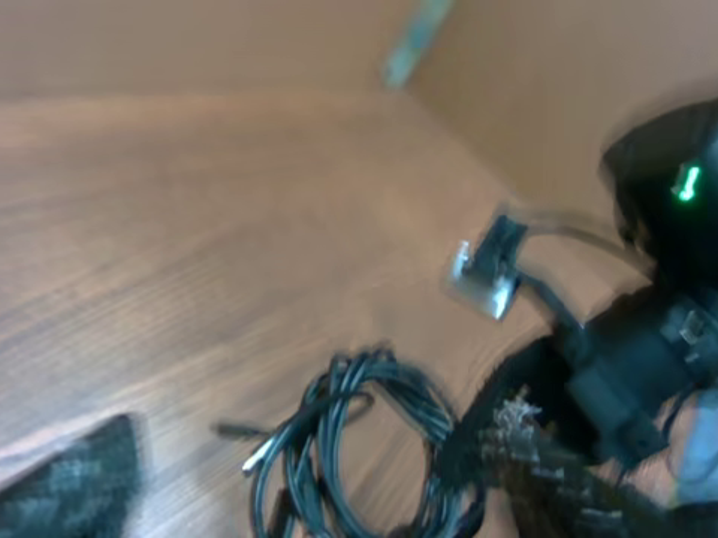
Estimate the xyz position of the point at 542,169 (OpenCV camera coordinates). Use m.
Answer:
(0.339, -0.185, 0.928)

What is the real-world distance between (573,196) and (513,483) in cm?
90.8

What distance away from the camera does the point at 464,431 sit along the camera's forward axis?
0.857 ft

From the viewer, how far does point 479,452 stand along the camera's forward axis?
10.24 inches

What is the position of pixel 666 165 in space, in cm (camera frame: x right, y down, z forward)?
(12.8, -4.4, 21.1)

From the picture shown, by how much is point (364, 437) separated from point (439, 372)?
138 mm

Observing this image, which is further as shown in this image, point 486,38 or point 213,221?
point 486,38

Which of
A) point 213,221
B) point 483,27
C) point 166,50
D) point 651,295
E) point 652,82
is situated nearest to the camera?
point 651,295

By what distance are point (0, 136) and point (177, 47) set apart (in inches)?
9.68

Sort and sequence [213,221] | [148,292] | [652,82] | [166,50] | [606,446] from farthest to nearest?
[652,82] > [166,50] > [213,221] > [148,292] > [606,446]

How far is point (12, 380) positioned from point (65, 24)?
15.18 inches

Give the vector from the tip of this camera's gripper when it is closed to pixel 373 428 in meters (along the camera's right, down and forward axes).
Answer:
(0.020, 0.118, 0.371)

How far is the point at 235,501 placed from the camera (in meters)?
0.363

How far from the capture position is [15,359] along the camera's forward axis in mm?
349

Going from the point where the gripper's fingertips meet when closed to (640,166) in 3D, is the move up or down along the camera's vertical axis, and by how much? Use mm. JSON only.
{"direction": "up", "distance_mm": 78}

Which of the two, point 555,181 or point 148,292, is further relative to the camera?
point 555,181

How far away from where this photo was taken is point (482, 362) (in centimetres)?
60.3

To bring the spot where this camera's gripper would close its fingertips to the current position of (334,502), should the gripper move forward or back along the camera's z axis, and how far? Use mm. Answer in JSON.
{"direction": "forward", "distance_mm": 149}

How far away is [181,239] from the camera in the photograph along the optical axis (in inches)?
19.71

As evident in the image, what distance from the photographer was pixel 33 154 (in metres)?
0.479

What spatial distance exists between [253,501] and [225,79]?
1.931ft

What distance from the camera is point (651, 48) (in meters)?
0.776

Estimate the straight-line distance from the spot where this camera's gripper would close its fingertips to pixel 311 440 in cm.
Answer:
16.3

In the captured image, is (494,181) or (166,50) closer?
(166,50)

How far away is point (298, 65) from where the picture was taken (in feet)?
2.612

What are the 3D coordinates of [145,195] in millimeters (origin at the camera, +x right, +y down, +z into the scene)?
(-233, -81, 516)
